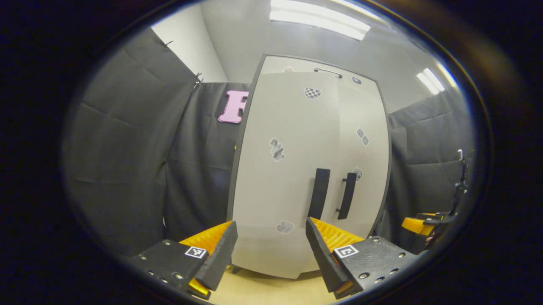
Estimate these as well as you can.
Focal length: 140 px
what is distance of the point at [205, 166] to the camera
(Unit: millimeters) 923 millimeters
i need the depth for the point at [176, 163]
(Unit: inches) 34.6 inches
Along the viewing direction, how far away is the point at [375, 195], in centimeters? 32.4 centimeters
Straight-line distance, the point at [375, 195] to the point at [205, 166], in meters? 1.028 meters
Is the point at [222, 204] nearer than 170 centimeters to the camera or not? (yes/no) yes
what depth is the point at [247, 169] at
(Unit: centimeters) 34.5 centimeters
